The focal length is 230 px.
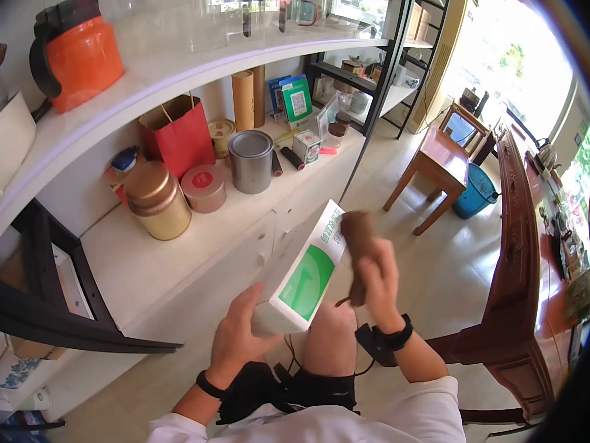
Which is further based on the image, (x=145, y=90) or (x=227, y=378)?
(x=227, y=378)

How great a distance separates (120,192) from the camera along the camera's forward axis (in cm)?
37.6

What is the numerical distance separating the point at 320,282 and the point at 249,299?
108 mm

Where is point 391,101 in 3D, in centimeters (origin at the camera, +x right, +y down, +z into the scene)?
(68.0, -79.4, 128.2)

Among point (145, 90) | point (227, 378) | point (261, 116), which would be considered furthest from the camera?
point (261, 116)

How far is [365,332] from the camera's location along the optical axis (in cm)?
34.5

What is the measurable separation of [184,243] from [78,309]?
31.6 centimetres

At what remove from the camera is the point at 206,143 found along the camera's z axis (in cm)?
49.3

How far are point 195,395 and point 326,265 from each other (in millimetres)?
332

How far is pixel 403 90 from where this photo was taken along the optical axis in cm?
121.1

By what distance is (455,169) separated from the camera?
4.048 ft

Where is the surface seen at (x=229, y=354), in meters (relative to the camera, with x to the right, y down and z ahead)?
(-0.099, 0.219, 0.314)

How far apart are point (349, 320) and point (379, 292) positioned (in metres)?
0.188

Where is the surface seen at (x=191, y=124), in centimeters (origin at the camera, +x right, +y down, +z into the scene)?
(-20.9, -20.3, 40.2)

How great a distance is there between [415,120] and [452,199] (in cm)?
97.4

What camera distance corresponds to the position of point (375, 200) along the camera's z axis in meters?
1.169

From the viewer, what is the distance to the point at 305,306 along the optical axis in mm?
299

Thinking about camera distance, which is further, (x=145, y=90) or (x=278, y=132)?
(x=278, y=132)

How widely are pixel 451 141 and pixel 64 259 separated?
178.6cm

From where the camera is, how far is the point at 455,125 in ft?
4.068

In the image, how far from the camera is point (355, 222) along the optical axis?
30.4 cm

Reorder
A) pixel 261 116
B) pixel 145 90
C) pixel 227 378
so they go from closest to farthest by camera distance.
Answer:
1. pixel 145 90
2. pixel 227 378
3. pixel 261 116
